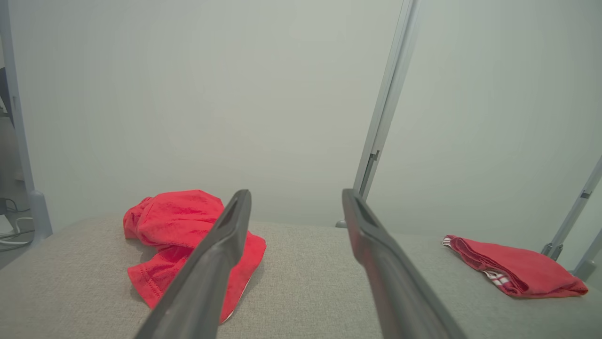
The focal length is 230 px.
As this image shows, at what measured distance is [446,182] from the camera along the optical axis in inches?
32.57

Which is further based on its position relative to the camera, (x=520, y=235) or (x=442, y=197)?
(x=520, y=235)

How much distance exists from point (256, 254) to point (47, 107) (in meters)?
0.740

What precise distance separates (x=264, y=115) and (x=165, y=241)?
1.572ft

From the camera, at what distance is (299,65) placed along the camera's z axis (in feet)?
2.071

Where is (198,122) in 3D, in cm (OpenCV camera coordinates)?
(-29.1, -16.1, 64.4)

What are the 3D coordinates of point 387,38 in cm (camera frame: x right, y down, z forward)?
(24.3, -39.8, 63.9)

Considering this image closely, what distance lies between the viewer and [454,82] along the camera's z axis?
70.5cm

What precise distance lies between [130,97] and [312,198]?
594mm

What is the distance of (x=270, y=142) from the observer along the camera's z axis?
690 mm

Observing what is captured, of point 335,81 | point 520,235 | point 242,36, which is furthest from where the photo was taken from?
point 520,235

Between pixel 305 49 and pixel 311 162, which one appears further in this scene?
pixel 311 162

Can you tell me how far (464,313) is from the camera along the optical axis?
0.997 ft

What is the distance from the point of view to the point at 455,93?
2.355 feet

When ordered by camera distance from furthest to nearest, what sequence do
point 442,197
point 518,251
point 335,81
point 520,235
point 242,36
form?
point 520,235 → point 442,197 → point 335,81 → point 242,36 → point 518,251

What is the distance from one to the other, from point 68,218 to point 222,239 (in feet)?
3.052

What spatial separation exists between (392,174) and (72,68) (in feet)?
3.169

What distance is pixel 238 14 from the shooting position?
0.570m

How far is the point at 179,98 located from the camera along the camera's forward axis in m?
0.616

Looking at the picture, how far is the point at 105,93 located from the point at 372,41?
734mm

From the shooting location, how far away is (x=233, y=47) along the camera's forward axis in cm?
59.4

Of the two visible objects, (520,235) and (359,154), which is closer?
(359,154)

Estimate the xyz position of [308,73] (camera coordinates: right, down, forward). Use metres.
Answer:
(0.020, -0.297, 0.642)
